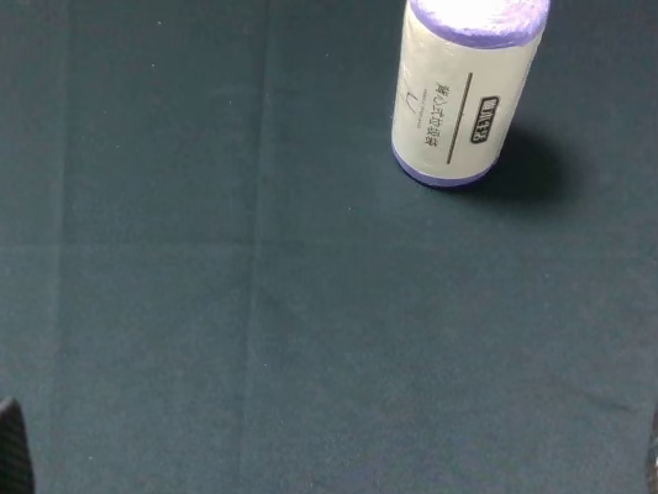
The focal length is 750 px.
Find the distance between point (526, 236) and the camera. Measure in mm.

approximately 414 millimetres

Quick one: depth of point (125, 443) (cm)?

approximately 34.8 centimetres

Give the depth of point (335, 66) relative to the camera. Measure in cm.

approximately 47.3 centimetres

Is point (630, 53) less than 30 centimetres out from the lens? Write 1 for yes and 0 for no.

0

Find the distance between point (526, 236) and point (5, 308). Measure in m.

approximately 0.277 metres

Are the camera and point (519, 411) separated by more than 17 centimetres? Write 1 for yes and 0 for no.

1

